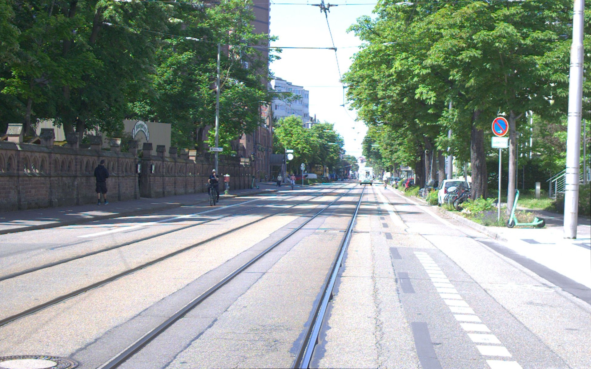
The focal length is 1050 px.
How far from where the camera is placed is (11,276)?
563 inches

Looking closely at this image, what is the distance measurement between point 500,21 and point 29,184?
16.1 meters

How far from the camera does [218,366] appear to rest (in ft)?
26.5

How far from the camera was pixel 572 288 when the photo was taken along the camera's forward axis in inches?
586

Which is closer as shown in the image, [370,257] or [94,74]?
[370,257]

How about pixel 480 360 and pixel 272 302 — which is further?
pixel 272 302

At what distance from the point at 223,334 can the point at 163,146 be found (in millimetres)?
59082

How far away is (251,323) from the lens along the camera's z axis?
10.2m

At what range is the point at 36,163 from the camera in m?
36.2

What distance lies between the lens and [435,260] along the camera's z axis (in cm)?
1826

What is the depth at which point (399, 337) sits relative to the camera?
9.58m

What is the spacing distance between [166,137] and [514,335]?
195 ft

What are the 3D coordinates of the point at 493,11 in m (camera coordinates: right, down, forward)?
(6.08, -5.11, 32.10)

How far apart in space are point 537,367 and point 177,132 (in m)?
62.0

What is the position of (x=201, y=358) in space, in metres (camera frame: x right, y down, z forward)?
(-0.73, 1.41, 8.42)

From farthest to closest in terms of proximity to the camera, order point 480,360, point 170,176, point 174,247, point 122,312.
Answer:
point 170,176
point 174,247
point 122,312
point 480,360

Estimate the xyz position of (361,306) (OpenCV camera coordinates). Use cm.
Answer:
(76, 140, 1182)

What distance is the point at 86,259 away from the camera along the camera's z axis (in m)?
17.0

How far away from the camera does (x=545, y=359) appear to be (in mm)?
8755

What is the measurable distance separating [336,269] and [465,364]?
26.0 feet

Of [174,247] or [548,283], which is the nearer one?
[548,283]

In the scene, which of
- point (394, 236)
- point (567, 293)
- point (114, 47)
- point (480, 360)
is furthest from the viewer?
point (114, 47)

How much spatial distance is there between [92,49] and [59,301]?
1337 inches
